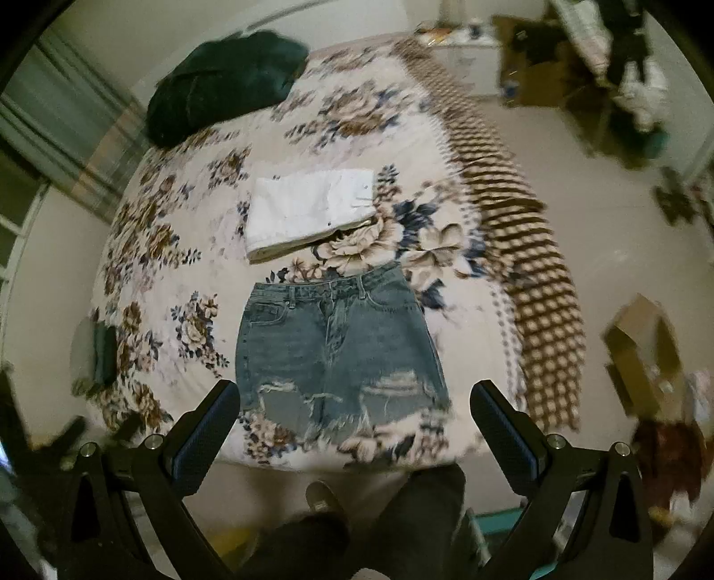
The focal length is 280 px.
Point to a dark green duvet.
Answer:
[223, 80]

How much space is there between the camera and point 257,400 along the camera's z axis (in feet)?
1.912

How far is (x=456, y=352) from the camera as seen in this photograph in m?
0.498

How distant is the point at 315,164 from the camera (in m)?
0.746

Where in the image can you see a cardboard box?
(643,353)

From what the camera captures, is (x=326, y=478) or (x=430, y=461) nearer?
(x=430, y=461)

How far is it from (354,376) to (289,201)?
1.501ft

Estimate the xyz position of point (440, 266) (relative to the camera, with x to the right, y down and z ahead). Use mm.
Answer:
(178, -73, 549)

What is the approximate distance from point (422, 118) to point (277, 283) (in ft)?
2.157

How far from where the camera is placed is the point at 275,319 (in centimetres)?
60.8

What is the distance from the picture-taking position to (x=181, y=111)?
0.899 metres

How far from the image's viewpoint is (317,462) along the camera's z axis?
529mm

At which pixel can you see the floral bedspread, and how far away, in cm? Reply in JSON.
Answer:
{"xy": [179, 277], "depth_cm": 75.2}

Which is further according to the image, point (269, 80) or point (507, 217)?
point (269, 80)

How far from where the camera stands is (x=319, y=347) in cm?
56.3

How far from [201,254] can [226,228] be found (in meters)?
0.112

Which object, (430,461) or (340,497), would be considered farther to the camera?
(340,497)

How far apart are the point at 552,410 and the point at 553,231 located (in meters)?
0.953

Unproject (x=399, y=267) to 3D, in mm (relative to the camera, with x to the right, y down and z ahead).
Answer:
(94, -71, 564)

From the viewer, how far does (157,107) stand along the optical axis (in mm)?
881
